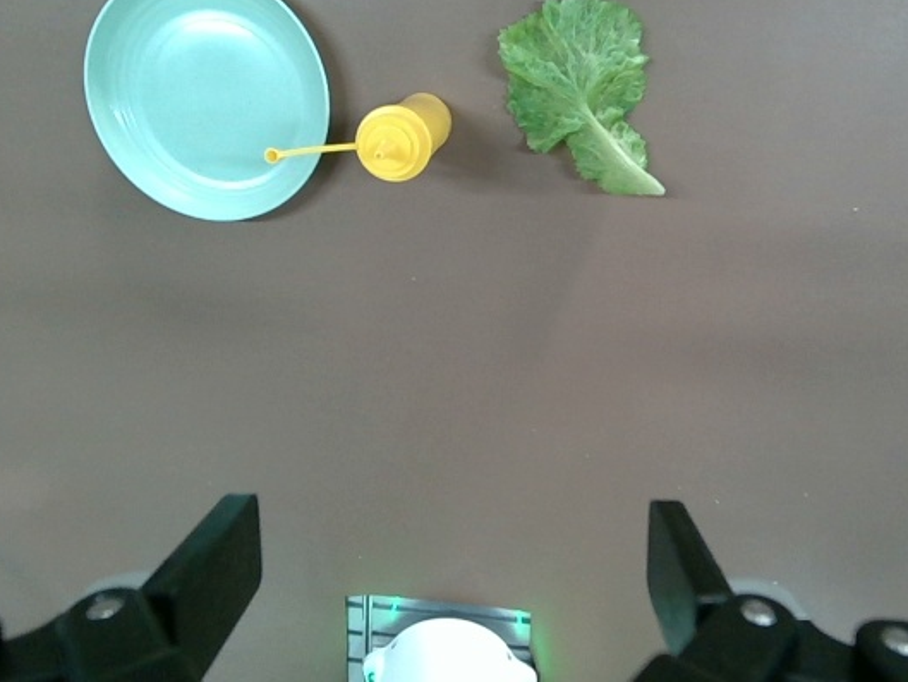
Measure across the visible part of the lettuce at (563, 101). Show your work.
Real size ≈ 10.8 cm
Edges: (509, 108), (643, 91)
Size in the image = √((643 − 509)² + (108 − 91)²) = 135 px
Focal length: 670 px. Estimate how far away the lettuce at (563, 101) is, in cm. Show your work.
Depth = focal length × real size / size in the image = 670 × 10.8 / 135 = 53.6 cm
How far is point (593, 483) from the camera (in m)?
0.647
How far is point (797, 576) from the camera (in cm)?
66.9
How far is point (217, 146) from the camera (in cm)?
55.6
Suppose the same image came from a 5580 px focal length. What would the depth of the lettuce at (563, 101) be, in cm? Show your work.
Depth = focal length × real size / size in the image = 5580 × 10.8 / 135 = 446.4 cm
